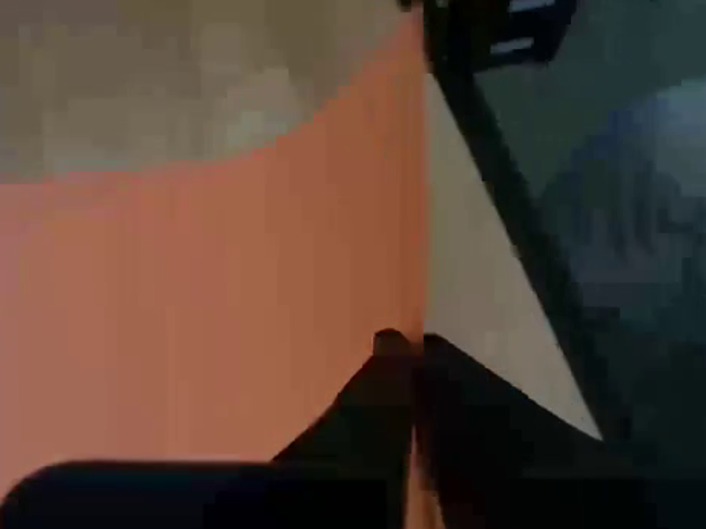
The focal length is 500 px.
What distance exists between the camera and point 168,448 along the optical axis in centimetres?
19.5

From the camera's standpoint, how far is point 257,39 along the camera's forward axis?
295 mm

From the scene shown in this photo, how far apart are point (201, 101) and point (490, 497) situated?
0.266 m

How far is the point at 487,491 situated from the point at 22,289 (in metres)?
0.239

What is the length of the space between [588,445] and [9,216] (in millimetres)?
280

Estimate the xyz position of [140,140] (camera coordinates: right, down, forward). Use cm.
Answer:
(-11.4, -6.7, 26.9)

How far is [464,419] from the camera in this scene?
2.83 inches

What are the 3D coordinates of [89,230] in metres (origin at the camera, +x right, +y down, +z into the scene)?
(-0.126, -0.016, 0.240)

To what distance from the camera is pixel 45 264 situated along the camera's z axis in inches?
9.26

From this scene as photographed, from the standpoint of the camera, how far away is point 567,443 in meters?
0.060

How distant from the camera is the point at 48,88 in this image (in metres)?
0.289

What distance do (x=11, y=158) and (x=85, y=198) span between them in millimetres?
59

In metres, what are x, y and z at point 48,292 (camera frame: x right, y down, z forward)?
(-0.139, 0.013, 0.229)

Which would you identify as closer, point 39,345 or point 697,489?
point 697,489

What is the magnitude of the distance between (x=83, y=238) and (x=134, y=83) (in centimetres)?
10.2

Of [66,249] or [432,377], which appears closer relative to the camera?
[432,377]

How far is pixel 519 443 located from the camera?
0.197 feet

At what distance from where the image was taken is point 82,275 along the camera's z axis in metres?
0.230

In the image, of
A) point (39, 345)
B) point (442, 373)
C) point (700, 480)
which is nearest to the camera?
point (700, 480)

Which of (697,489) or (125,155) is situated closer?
(697,489)

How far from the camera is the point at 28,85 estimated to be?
11.46 inches

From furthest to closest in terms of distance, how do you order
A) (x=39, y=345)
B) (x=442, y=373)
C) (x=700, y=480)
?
(x=39, y=345), (x=442, y=373), (x=700, y=480)
